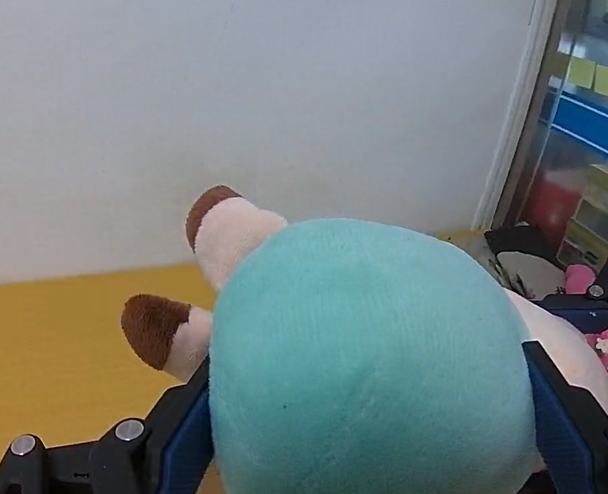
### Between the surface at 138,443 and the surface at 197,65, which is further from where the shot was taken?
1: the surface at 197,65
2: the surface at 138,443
1

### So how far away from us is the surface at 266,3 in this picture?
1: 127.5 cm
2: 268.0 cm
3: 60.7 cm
3

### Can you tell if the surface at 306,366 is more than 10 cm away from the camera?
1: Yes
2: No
2

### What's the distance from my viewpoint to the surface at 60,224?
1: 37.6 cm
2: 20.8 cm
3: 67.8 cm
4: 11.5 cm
3

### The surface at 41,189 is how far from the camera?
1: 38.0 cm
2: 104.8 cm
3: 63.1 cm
3

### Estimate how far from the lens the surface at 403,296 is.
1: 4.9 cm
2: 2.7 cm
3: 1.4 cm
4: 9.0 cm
4

